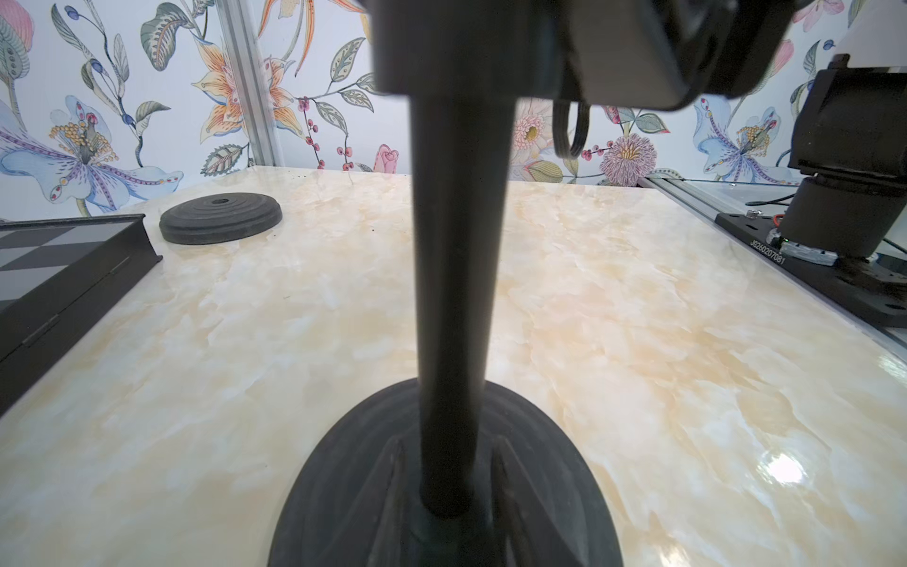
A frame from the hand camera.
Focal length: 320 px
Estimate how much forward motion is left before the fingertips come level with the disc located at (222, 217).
~24.7 centimetres.
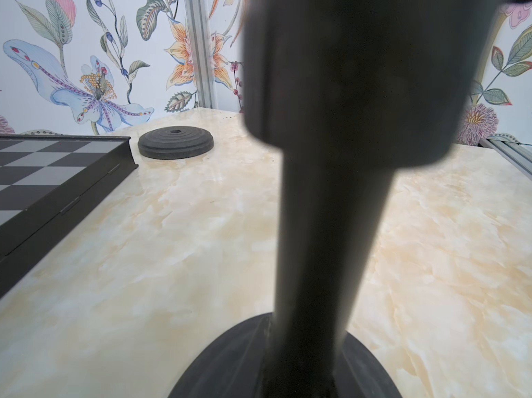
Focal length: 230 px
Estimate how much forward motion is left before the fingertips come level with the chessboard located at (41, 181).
~11.9 centimetres.
